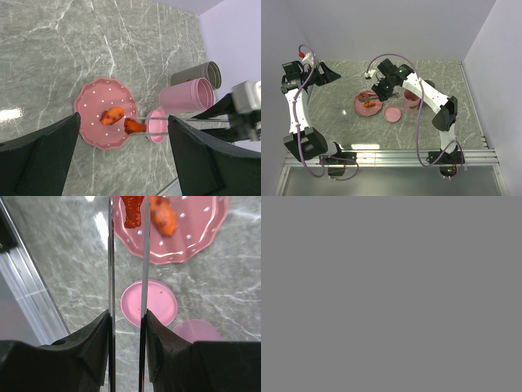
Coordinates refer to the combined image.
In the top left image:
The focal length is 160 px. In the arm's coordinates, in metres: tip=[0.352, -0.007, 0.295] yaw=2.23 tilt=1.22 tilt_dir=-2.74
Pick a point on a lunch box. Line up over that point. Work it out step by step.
Lunch box: pixel (186, 96)
Where the gripper would land: (57, 130)
Gap right in the image ≈ 0.344 m
Gap up in the image ≈ 0.118 m
Image right, in the arm's axes = (cos(yaw), sin(yaw)) = (cos(2.23), sin(2.23)) = (-0.612, 0.790)
Image up, in the arm's axes = (-sin(yaw), cos(yaw)) = (-0.790, -0.612)
Move = gap right · image right + gap up · image up = 0.344 · (-0.612, 0.790) + 0.118 · (-0.790, -0.612) = (-0.304, 0.200) m
Target = tip + move = (0.352, -0.007) + (-0.304, 0.200) = (0.048, 0.193) m
Length of the move = √((-0.304)² + 0.200²) = 0.364 m
Already lined up (within 0.02 m)? 0.364 ≥ 0.02, so no
